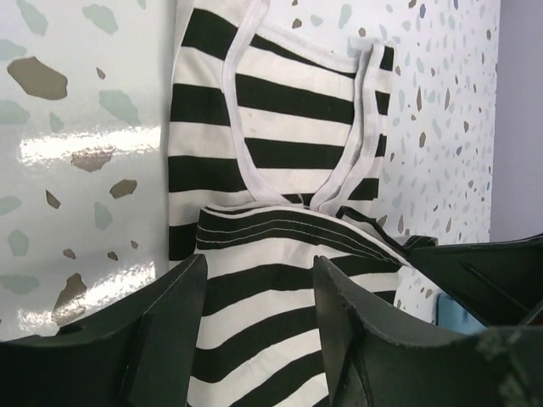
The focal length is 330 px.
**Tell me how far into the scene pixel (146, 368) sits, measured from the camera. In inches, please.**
3.0 inches

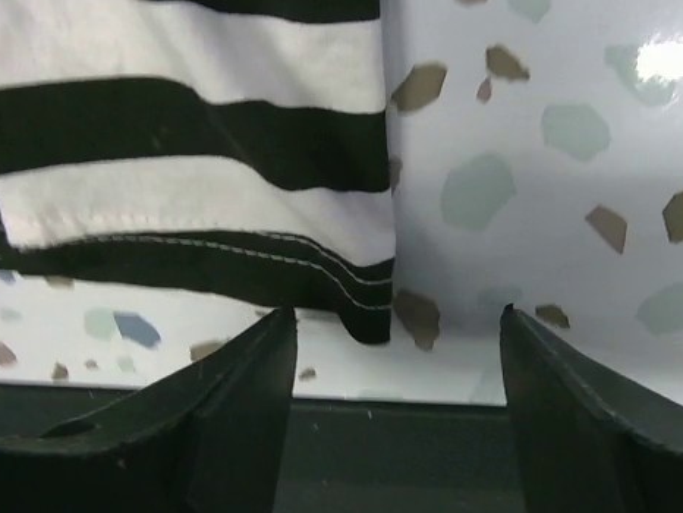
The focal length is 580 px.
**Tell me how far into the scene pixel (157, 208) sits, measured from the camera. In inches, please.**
6.0 inches

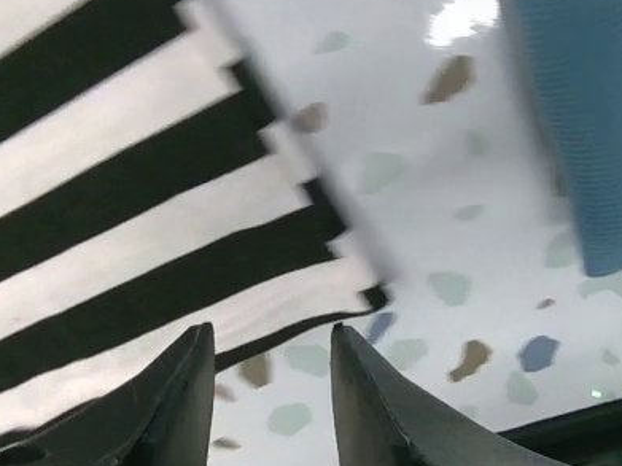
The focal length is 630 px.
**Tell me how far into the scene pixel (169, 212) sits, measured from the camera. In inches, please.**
7.6 inches

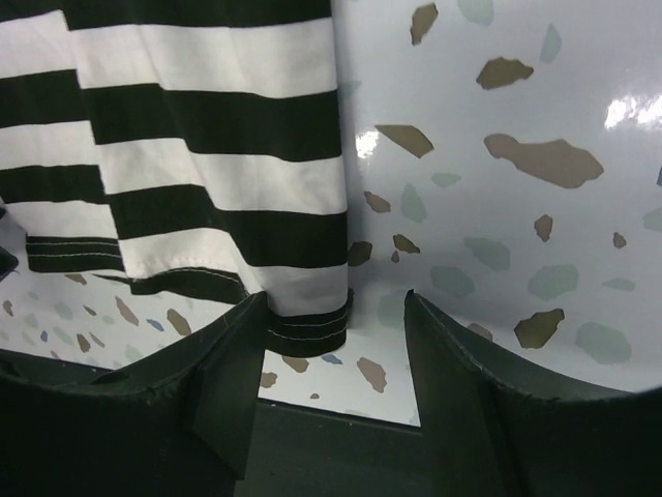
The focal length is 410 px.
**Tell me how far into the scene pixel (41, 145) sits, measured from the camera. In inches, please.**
7.1 inches

